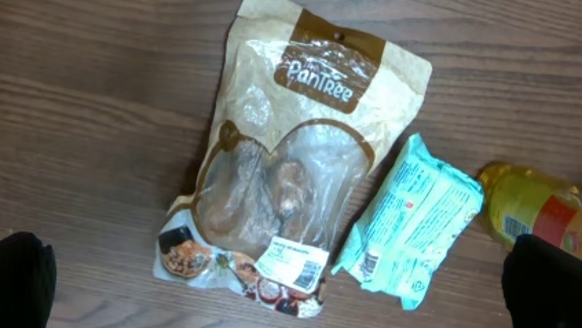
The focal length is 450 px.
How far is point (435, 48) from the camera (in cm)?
35.6
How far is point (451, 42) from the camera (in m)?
0.356
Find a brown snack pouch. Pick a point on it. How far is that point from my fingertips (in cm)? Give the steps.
Where the fingertips would meet: at (258, 260), depth ≈ 9.5 cm
Brown snack pouch: at (324, 87), depth ≈ 33.6 cm
Ahead = object depth − fingertip depth = 33.6 − 9.5 = 24.1 cm
Right of the fingertips ≈ 4.7 cm
Down from the fingertips ≈ -4.5 cm
Total distance = √(ahead² + right² + down²) = √(24.1² + 4.7² + (-4.5)²) = 25.0 cm
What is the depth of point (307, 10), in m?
0.345
